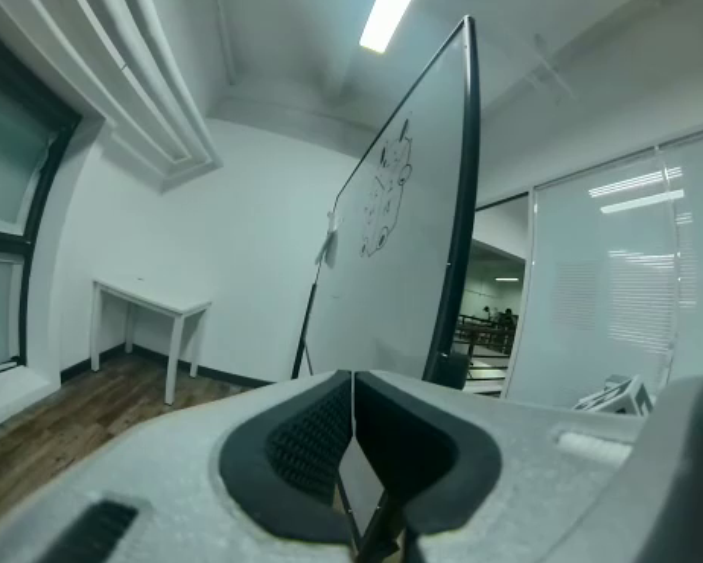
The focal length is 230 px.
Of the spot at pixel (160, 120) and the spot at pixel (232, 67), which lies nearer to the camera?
The spot at pixel (160, 120).
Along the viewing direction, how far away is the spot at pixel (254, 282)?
2.05 m.
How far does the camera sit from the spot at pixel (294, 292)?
2.15 m.
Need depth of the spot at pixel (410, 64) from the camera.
1.77 m.
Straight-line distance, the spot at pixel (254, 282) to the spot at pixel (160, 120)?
1.64 m.
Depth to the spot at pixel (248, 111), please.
2.05 m.
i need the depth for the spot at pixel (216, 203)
1.94 m.
